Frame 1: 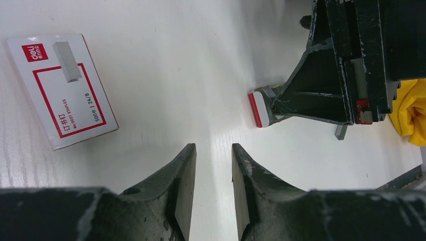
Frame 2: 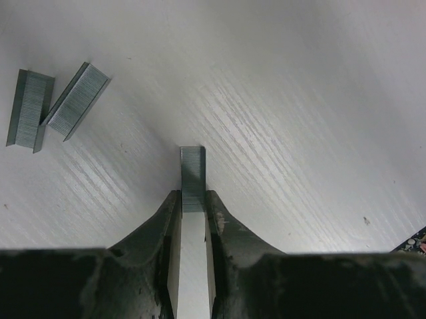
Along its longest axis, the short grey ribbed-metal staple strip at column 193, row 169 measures 35 millimeters.
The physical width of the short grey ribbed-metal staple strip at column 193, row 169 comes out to 12 millimeters.
